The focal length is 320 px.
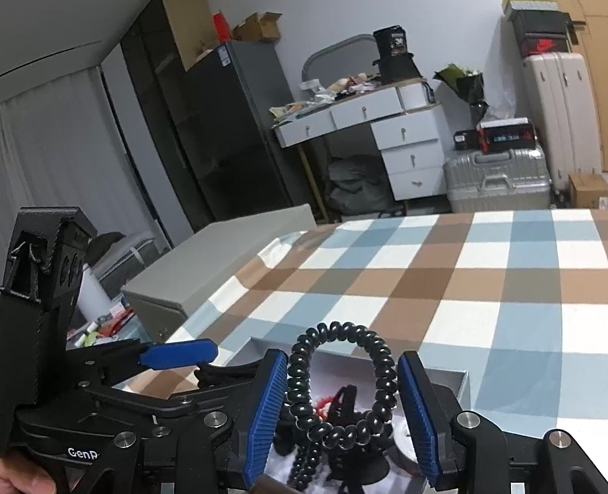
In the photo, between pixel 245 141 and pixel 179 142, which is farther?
pixel 179 142

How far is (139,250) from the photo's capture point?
5.390ft

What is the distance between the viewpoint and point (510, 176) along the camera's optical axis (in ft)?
3.585

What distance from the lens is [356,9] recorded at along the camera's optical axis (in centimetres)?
163.7

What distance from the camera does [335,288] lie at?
41.5cm

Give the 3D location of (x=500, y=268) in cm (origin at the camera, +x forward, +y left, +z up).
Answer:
(30.7, -22.0, -2.0)

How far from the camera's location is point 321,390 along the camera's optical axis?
228 millimetres

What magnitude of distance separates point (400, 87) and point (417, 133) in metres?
0.259

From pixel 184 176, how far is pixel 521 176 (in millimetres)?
2524

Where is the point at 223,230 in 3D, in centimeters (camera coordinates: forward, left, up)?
(80.2, 21.0, 4.5)

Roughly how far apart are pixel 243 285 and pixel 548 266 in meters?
0.449

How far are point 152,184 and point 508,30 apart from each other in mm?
3203

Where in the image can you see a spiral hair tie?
(340,381)

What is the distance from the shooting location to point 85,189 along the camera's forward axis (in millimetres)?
2699

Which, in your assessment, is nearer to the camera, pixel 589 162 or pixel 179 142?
pixel 589 162

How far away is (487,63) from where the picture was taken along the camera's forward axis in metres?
1.421

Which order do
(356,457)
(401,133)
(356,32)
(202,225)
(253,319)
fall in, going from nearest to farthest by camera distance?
(356,457)
(253,319)
(401,133)
(356,32)
(202,225)

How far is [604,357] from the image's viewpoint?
14.8 centimetres
